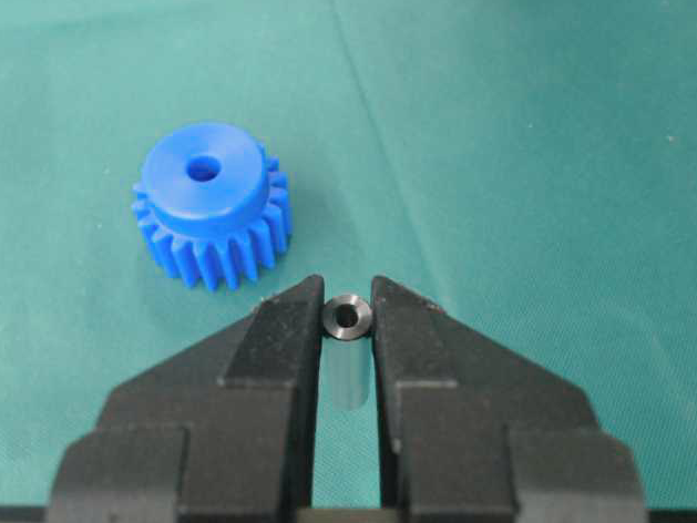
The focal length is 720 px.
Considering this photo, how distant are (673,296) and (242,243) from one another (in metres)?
0.18

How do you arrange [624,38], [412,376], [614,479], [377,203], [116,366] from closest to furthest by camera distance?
[614,479], [412,376], [116,366], [377,203], [624,38]

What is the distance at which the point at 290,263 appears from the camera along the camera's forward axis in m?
0.31

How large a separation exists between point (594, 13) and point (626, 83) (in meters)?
0.05

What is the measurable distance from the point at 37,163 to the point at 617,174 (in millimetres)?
275

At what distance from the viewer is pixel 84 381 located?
11.25 inches

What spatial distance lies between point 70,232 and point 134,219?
2.9 centimetres

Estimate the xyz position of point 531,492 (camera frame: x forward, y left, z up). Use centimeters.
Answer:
(7.8, -2.0, -2.5)

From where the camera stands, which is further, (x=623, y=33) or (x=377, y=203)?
(x=623, y=33)

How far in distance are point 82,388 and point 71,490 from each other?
22.2cm

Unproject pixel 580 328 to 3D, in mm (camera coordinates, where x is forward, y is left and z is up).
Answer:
(295, -95, -27)

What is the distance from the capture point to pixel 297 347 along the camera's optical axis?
0.364ft

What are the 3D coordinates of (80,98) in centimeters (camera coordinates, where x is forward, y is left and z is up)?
(36.8, 13.7, 8.3)

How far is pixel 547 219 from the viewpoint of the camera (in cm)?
32.3

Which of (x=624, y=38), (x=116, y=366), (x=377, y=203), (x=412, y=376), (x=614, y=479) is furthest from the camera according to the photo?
(x=624, y=38)

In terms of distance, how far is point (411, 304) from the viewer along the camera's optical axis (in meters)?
0.13

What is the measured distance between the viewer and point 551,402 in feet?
0.30

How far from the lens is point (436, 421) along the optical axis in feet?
0.29

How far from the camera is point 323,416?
278mm

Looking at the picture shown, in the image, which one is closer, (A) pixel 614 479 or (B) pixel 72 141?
(A) pixel 614 479

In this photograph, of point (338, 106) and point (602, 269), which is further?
point (338, 106)

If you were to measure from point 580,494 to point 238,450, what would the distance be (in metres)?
0.04

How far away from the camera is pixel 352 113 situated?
35.9cm
